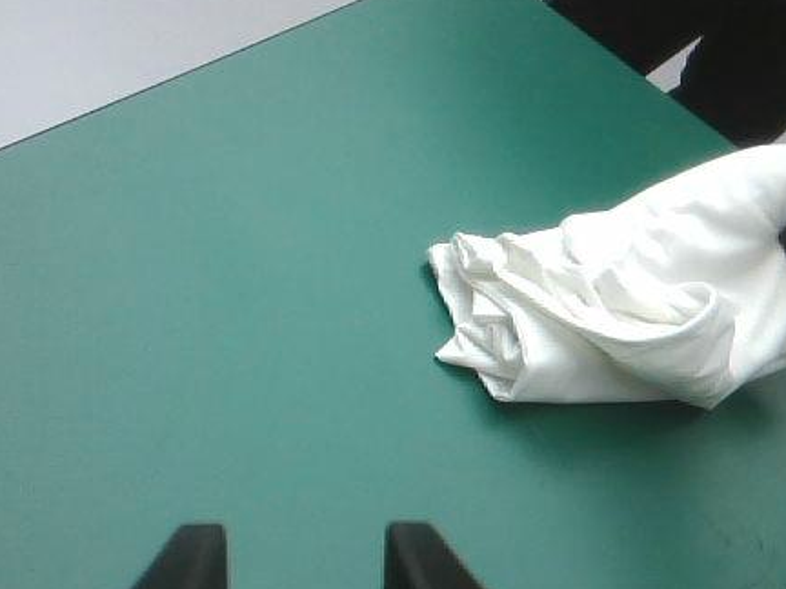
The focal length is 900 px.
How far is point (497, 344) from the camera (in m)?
0.583
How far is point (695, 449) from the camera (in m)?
0.588
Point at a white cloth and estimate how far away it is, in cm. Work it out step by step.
Pixel: (665, 295)
Edge pixels: (624, 202), (681, 399)
Span in the image = sqrt((681 - 624)**2 + (399 - 202)**2) = 205 px
True span ~ 13.9 cm
Depth = focal length * true span / span in the image = 900 * 13.9 / 205 = 61.0 cm
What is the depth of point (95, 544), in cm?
48.4
